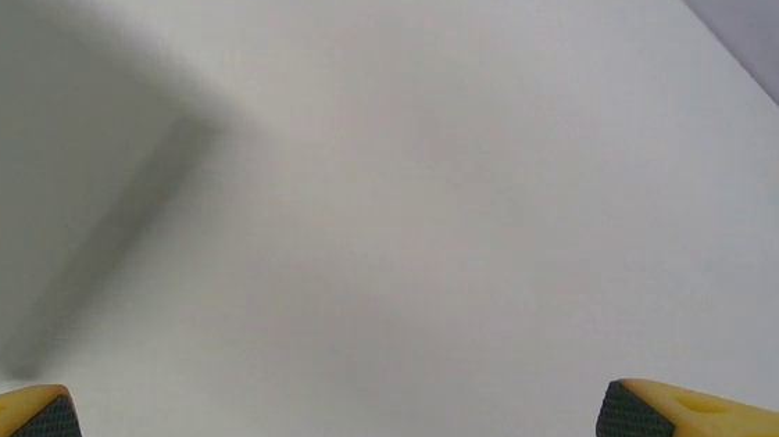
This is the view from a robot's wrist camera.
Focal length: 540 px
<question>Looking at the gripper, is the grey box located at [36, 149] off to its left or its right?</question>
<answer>left</answer>
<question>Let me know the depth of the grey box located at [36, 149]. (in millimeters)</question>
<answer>204</answer>
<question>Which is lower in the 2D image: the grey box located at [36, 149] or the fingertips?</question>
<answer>the fingertips</answer>
